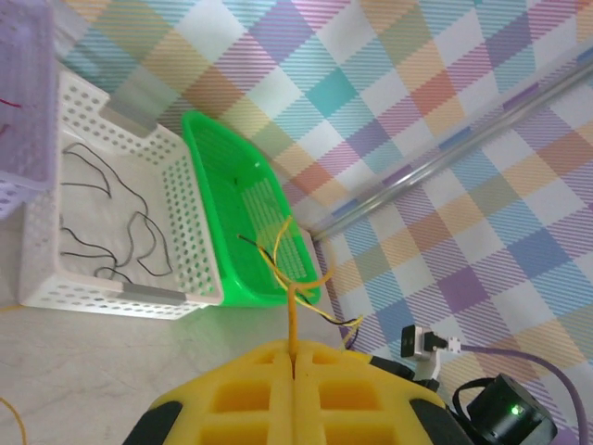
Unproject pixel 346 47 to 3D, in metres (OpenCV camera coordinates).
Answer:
(0.105, -0.337, 0.694)

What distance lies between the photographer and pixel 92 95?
47.9 centimetres

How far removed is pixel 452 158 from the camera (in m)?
0.968

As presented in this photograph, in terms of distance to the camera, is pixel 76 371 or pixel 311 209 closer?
pixel 76 371

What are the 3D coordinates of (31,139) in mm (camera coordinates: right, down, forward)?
(-284, -92, 393)

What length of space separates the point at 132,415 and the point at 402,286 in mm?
721

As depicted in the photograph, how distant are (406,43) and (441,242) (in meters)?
0.480

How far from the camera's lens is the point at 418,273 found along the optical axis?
928 millimetres

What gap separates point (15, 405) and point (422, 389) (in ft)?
1.211

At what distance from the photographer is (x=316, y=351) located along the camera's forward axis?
0.275 ft

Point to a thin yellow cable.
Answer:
[290, 315]

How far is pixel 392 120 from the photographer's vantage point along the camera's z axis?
2.829 feet

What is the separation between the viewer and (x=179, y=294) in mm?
405

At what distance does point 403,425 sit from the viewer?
57 millimetres

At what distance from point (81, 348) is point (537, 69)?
104.4cm

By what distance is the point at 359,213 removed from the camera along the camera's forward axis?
107.1cm

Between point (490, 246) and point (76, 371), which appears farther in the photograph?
point (490, 246)

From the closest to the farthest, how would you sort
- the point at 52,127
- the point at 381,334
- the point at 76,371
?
1. the point at 76,371
2. the point at 52,127
3. the point at 381,334
